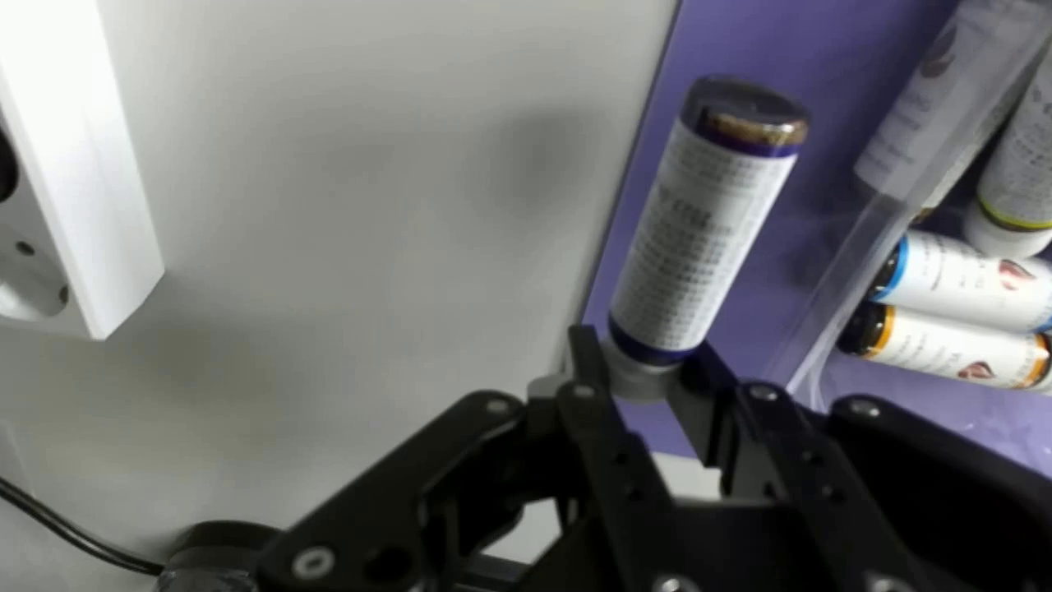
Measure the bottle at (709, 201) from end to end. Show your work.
Real size ≈ 8.0 cm
Opposite edges: (624, 396), (759, 87)
Size in pixels = √((759 − 624)² + (396 − 87)²) = 337 px
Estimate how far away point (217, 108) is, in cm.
18.8
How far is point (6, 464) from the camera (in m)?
0.320
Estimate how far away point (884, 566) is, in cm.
7.3
